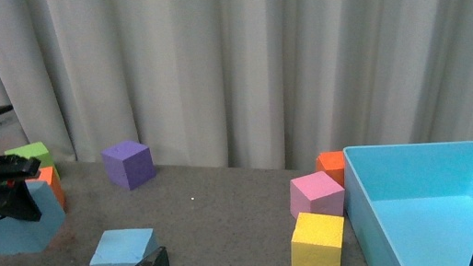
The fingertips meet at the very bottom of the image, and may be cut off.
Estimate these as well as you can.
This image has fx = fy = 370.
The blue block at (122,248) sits 15.0 in from the gripper's fingertips.
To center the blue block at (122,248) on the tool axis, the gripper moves 7.6 in left and 8.5 in down.
